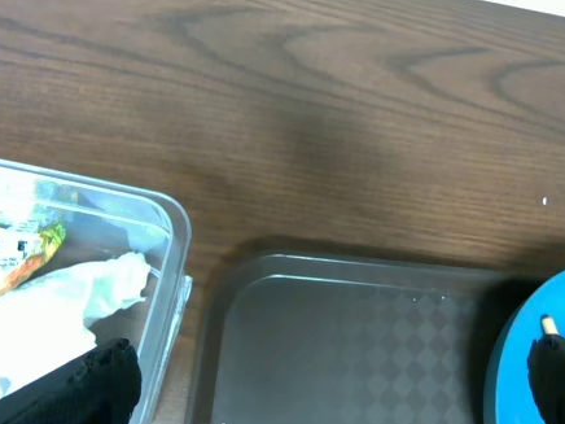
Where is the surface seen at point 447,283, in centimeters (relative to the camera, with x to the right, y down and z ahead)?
(12.0, 5.2, 29.4)

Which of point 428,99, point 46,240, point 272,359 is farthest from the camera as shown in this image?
point 428,99

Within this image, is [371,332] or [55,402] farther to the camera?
[371,332]

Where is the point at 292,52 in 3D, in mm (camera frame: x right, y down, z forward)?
(9, -138, 364)

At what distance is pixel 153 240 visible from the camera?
0.848 ft

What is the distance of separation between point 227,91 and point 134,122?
0.075 meters

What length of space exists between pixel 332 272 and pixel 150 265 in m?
0.118

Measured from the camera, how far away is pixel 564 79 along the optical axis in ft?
1.259

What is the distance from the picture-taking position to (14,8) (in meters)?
0.355

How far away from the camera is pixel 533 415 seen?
266mm

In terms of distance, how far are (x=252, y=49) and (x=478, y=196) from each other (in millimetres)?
226

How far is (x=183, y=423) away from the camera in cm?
25.3

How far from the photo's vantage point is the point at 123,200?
207 millimetres

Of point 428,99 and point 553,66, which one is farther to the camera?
point 553,66

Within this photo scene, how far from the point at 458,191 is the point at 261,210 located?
0.523 feet

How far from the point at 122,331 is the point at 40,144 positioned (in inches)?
5.77

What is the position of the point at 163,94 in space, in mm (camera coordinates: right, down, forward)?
(-91, -91, 338)

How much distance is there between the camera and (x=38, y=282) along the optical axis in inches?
9.82

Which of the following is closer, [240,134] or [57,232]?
[57,232]

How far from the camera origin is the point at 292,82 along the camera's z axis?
35.3 cm

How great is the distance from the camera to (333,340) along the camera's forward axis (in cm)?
27.6

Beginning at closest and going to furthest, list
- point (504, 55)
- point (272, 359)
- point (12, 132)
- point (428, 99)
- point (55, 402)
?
point (55, 402)
point (272, 359)
point (12, 132)
point (428, 99)
point (504, 55)

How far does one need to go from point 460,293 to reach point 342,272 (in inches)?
3.51
